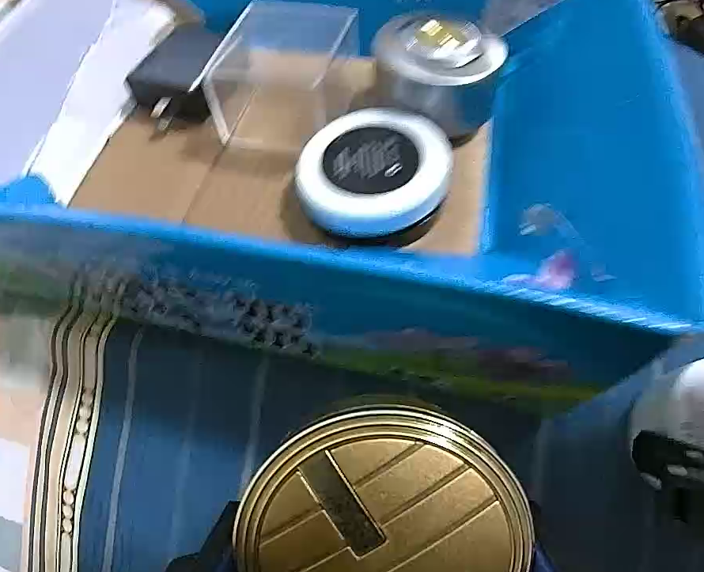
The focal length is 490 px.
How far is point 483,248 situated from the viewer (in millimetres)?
242

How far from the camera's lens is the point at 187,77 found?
260 millimetres

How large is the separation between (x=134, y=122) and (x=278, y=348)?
191mm

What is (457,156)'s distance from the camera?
266mm

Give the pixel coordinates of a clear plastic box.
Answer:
(281, 65)

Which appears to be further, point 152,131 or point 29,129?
point 152,131

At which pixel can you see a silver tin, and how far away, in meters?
[440,69], 0.228 meters

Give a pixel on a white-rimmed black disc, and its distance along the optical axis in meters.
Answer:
[372, 171], 0.226 meters

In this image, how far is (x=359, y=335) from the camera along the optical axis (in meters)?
0.174

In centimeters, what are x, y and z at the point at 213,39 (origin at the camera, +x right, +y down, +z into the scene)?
(-8.8, -16.0, 27.2)

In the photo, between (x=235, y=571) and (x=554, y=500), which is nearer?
(x=235, y=571)

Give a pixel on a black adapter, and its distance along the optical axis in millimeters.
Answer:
(175, 76), 260 millimeters

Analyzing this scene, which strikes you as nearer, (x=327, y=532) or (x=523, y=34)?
(x=327, y=532)

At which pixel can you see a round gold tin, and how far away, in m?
[383,535], 0.089 m

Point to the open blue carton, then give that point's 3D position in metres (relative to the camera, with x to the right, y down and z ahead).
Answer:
(598, 160), at (0.109, -0.062, 0.196)

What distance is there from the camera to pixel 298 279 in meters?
0.141

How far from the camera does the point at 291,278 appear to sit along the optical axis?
0.463 feet

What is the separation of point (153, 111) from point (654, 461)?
329 millimetres

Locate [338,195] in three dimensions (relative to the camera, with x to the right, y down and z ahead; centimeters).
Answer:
(-0.7, -4.2, 22.1)

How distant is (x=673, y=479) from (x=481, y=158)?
0.195 metres

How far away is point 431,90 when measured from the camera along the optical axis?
0.237m

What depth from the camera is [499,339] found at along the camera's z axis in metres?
0.149

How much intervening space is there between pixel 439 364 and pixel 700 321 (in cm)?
10.0
